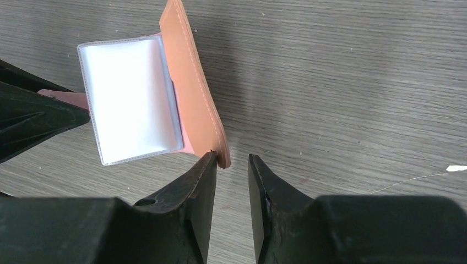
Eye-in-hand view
How much more forward travel do the fingers need to be level with the salmon card holder at (155, 115)?

5.0 centimeters

Is the salmon card holder at (155, 115) sitting left or right of the fingertips?

Left

